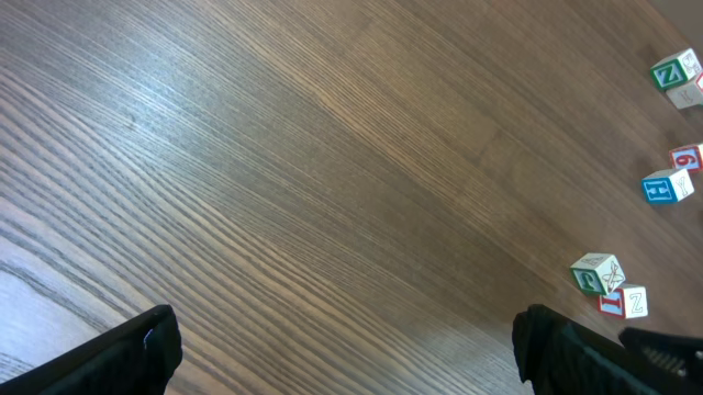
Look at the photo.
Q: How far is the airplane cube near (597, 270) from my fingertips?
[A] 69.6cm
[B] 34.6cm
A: B
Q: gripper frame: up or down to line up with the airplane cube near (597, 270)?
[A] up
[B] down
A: B
